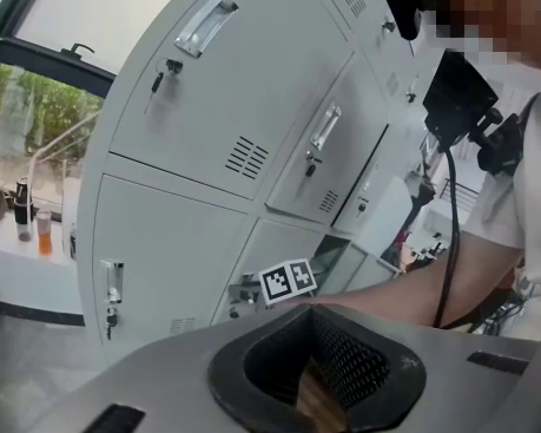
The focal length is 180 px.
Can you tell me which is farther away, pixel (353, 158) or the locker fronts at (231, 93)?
I'd go with pixel (353, 158).

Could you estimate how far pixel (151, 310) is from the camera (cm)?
Its depth is about 35.4 cm.

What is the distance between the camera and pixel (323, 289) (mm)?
Its depth is about 820 mm.

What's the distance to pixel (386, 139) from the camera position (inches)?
Depth: 20.2 in.

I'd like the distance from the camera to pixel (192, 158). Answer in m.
The depth is 0.276 m.

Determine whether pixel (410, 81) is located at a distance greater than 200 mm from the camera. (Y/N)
Y

